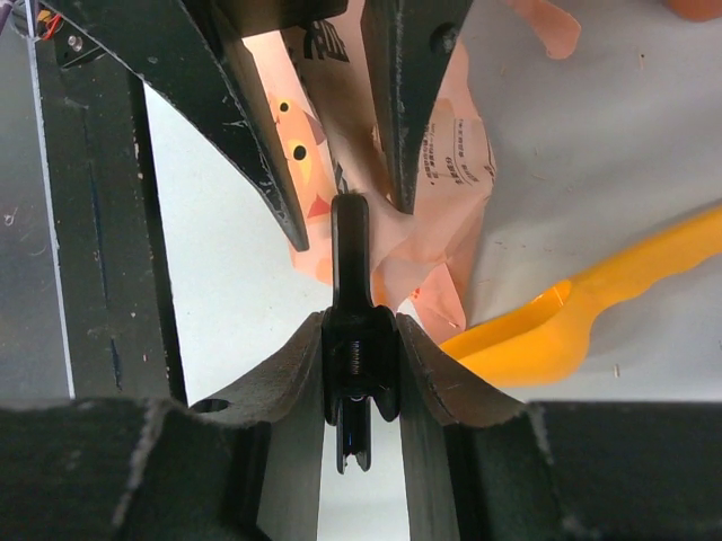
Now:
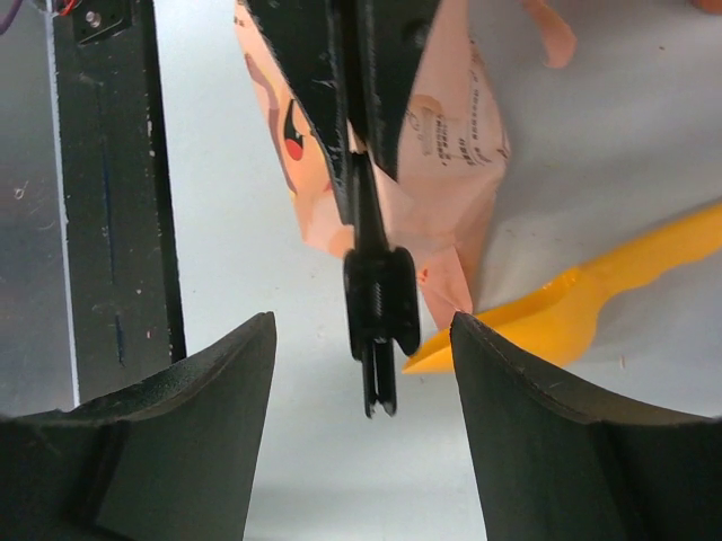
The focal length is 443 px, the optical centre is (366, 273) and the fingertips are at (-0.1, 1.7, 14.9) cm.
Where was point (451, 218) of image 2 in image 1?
[441, 240]
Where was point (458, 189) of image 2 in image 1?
[447, 210]
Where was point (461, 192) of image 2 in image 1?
[450, 212]
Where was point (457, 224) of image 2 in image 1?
[447, 245]
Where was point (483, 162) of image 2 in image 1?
[471, 181]
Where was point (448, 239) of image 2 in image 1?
[438, 259]
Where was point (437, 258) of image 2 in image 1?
[428, 276]
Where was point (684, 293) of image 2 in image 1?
[677, 301]
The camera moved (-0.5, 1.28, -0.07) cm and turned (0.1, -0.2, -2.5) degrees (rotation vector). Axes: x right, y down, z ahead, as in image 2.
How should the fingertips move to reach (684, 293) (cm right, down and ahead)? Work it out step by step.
Same point in image 1: (677, 301)
Lens distortion: small
Corrected for the turn = (677, 301) rotated by (-0.1, 0.2, 2.5) degrees = (678, 315)
Parallax in y = 315 - 293 = 22 px
Pixels from centre = 315 - 273 = 42 px
Depth = (focal length * move down - pixels from centre * move ahead) / parallax = (443 * 1.28 - 42 * (-0.07)) / 22 = (567.04 - (-2.94)) / 22 = 569.98 / 22 = 25.9 cm
Right of the camera ≈ 18.9 cm
Down from the camera ≈ 1.2 cm
Offset = (right, down, depth) - fingertips = (18.9, 1.2, 25.9) - (-0.1, 1.7, 14.9) = (19.0, -0.5, 11.0) cm
Between the fingers? no
